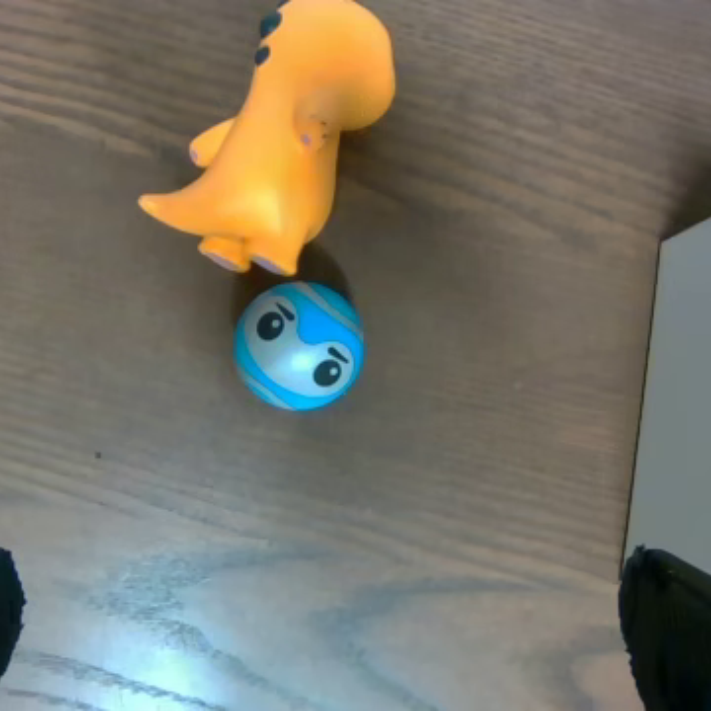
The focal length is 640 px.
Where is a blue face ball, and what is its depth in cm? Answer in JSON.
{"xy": [297, 338], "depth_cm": 26.6}
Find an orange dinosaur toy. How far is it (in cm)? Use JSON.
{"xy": [253, 206], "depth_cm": 27.6}
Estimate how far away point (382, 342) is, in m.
0.332
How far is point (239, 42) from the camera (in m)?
0.348
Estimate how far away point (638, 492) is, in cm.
32.8
